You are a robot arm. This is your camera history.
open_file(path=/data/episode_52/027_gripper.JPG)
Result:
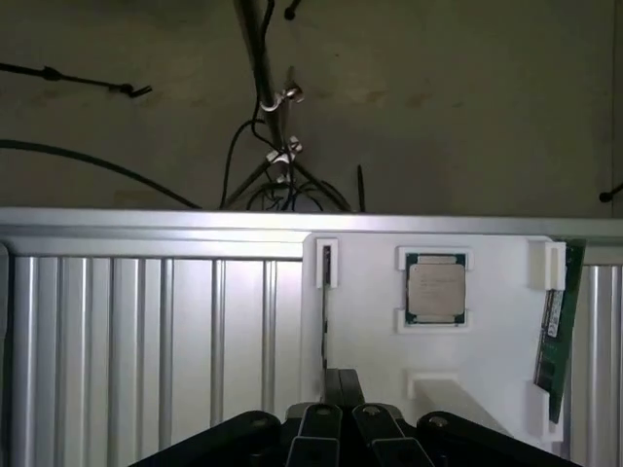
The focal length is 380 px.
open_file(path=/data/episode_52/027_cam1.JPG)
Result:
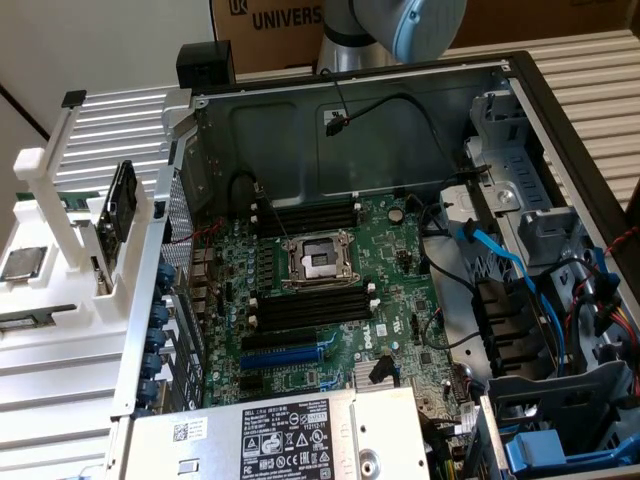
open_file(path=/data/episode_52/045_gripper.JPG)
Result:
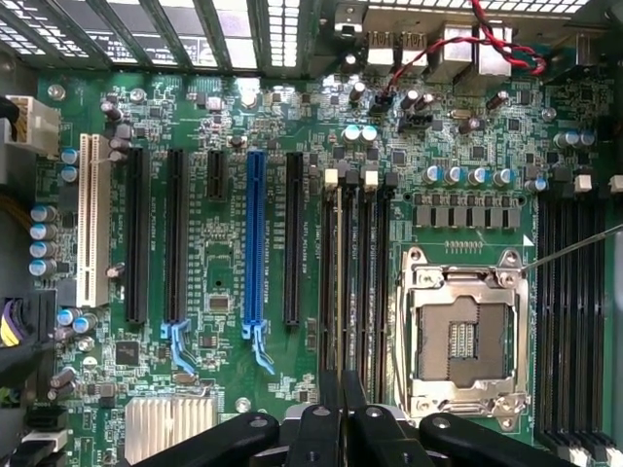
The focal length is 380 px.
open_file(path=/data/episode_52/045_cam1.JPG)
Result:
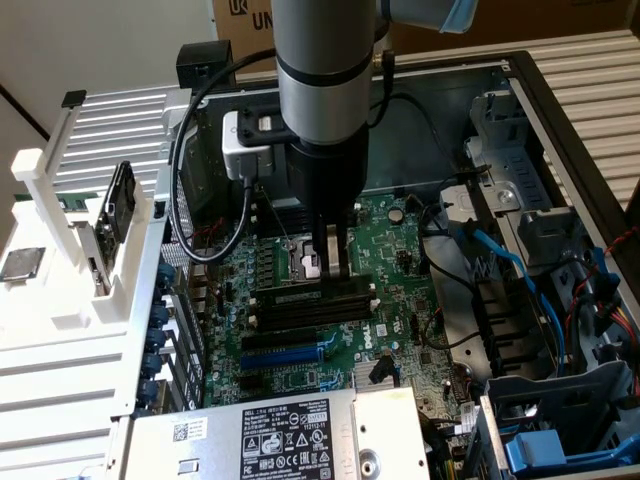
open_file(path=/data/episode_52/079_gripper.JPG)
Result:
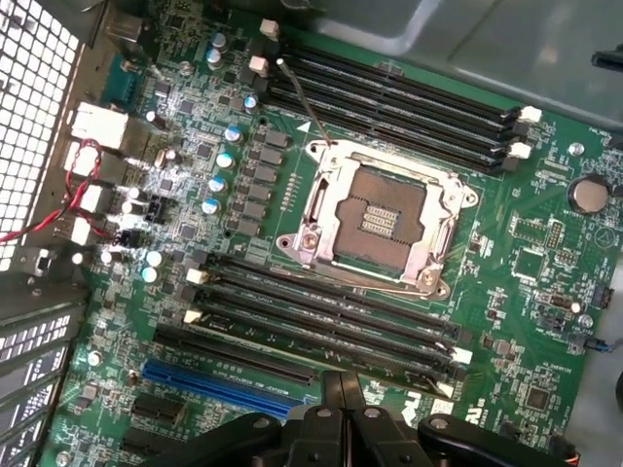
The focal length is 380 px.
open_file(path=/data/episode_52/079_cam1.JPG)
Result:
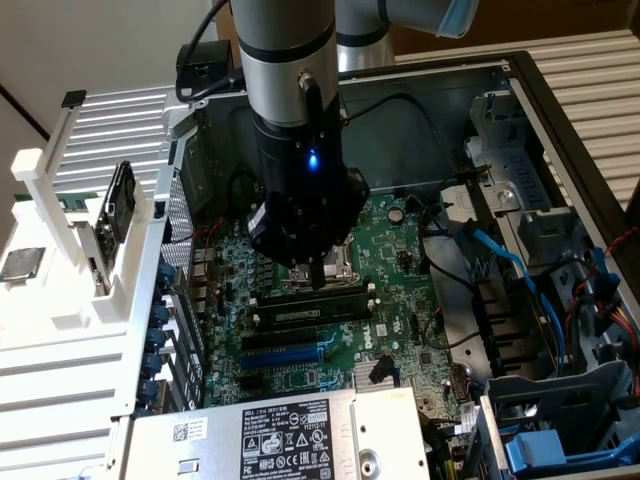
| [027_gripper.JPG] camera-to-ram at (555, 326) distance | 11 inches |
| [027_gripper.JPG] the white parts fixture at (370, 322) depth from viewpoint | 11 inches |
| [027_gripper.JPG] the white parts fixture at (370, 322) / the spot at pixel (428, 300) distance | 2 inches |
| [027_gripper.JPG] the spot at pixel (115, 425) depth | 11 inches |
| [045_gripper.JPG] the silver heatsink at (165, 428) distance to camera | 8 inches |
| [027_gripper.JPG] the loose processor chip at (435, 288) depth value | 11 inches |
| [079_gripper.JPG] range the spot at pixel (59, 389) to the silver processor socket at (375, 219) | 8 inches |
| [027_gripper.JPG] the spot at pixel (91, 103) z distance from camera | 45 inches |
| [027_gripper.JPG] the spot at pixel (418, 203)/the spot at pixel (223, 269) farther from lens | The spot at pixel (418, 203) |
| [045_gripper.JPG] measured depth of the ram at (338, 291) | 8 inches |
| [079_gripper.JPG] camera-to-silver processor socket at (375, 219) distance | 9 inches |
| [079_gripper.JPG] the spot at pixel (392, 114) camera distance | 8 inches |
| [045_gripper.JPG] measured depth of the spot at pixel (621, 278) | 9 inches |
